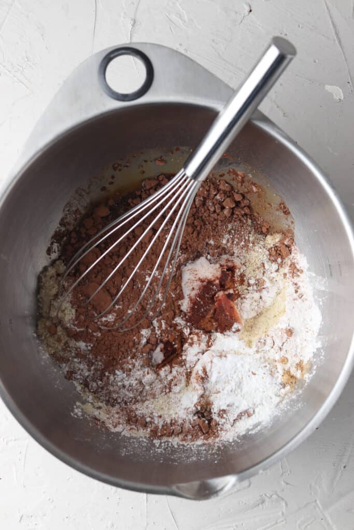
measured depth of the whisk handle seen at (x=240, y=107):
413 millimetres
the whisk handle seen at (x=240, y=107) breadth:
16 millimetres
the bowl handle seen at (x=103, y=98) z distance from camera:
453 millimetres
length estimate for the whisk handle seen at (x=240, y=107):
106 millimetres
